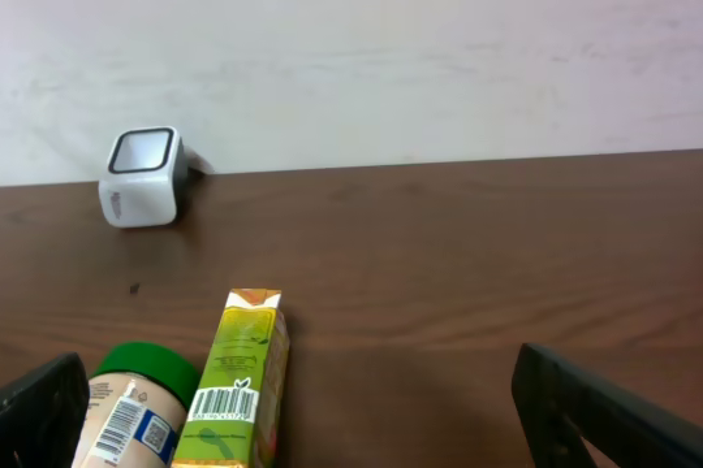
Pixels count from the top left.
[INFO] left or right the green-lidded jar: left
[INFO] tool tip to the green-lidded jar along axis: 10.2 cm
